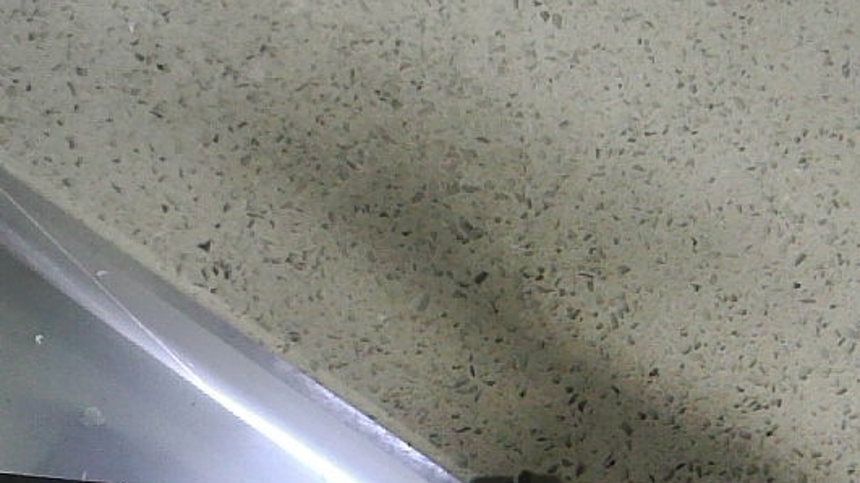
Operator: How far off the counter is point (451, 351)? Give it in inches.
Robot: 0.0 in
